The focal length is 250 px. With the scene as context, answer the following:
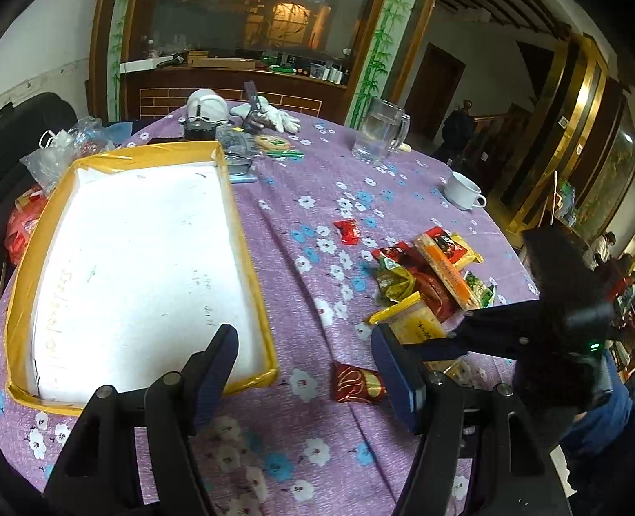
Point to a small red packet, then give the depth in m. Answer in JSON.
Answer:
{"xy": [349, 231], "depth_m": 0.317}

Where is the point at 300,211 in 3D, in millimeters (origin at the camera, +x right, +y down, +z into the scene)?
(-22, -61, 327)

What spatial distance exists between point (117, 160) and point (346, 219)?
34.3 cm

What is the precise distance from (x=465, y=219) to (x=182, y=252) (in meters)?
0.559

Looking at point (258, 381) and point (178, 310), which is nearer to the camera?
point (258, 381)

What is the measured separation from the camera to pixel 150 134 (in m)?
0.373

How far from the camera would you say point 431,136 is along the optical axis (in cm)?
422.4

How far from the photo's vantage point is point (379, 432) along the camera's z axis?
161 mm

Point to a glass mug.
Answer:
(377, 133)

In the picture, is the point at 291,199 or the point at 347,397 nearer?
the point at 347,397

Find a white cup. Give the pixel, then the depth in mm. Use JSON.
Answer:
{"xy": [463, 190], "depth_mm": 499}

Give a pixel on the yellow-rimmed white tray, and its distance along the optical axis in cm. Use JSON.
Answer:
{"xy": [247, 256], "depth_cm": 19.4}

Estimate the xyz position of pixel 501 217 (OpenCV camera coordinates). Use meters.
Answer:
(1.751, -0.386, 1.901)

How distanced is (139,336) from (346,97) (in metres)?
1.336

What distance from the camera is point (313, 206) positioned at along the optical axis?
34.4cm

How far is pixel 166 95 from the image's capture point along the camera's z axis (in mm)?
908

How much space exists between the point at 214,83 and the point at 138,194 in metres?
1.035

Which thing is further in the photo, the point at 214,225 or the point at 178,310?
the point at 214,225

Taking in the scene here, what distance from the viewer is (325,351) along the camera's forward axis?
0.202 m

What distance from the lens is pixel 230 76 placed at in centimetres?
90.6

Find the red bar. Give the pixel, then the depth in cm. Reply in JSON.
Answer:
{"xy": [357, 386], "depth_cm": 17.6}

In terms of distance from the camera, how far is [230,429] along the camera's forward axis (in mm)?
138
